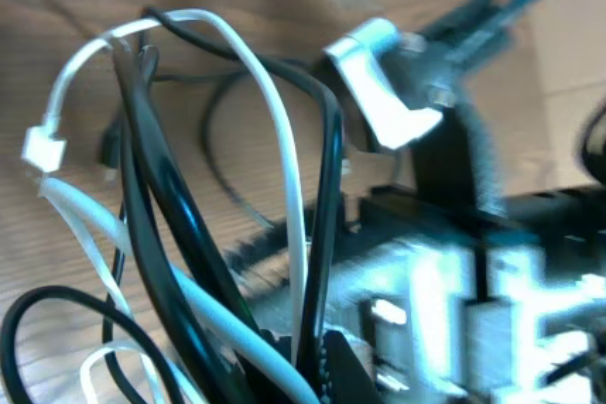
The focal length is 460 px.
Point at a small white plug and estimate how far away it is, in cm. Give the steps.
Pixel: (44, 149)
Edges: (32, 166), (51, 136)
Size in the image = sqrt((51 - 32)^2 + (166 - 136)^2) = 36 px
Actual size ≈ 1.8 cm
Distance from the camera = focal length * actual size / size in the image = 460 * 1.8 / 36 = 23.0 cm
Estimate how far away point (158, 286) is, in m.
0.07
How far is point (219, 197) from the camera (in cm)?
31.5
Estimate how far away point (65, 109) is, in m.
0.25
